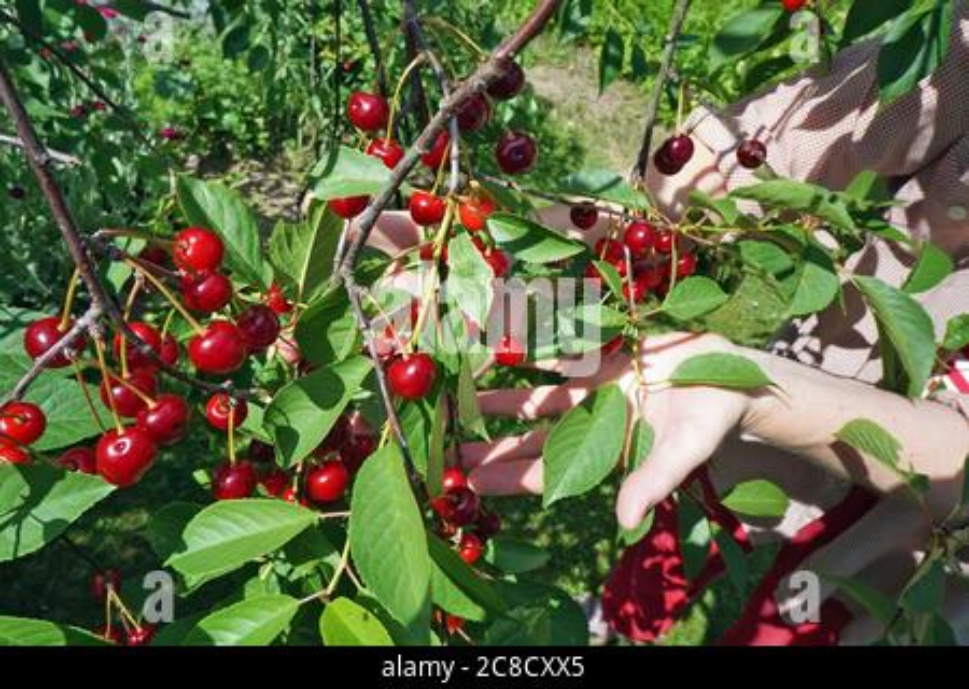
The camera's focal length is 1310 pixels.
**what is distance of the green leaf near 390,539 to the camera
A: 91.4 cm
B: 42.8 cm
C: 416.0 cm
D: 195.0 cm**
B

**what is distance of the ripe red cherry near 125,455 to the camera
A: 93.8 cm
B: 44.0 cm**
B

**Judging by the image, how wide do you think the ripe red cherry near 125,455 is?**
2.1 cm

